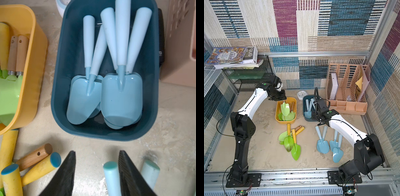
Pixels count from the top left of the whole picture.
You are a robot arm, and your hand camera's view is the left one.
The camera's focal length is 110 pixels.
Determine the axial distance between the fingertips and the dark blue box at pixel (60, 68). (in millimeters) about 136 mm
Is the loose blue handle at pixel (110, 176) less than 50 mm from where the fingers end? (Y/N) N
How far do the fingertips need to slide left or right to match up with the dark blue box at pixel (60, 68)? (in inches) left 2.6 in
